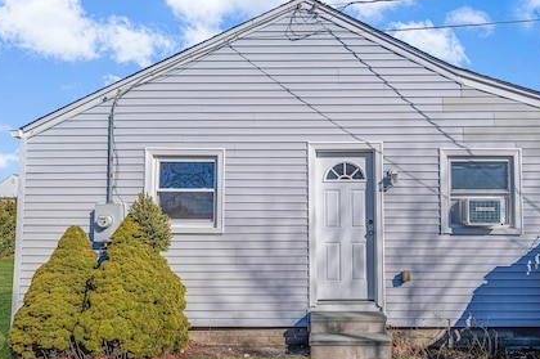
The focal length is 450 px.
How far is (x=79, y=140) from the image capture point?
641cm

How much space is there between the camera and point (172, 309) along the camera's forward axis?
5.26m

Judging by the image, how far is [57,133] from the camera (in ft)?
21.2

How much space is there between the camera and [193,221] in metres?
6.18

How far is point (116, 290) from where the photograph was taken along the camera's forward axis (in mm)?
5119

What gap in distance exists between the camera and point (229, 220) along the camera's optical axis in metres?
6.06

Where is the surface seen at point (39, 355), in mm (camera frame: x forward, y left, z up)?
(5177, 2583, -1990)

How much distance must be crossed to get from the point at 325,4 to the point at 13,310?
5.94m

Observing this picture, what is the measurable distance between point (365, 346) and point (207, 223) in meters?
2.64

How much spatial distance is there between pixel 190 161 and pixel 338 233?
225cm

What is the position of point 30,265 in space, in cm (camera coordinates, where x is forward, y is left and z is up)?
(625, 318, -116)

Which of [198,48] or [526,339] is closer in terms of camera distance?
[526,339]

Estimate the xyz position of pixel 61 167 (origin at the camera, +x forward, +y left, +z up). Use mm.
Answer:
(6402, 2810, 140)

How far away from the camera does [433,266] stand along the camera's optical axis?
568 cm

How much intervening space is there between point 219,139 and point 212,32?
1541 mm

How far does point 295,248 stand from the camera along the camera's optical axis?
5938mm

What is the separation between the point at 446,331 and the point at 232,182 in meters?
3.45

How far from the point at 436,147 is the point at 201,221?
3.33 metres

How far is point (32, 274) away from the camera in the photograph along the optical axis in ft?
20.4

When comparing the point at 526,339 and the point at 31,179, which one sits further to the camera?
the point at 31,179
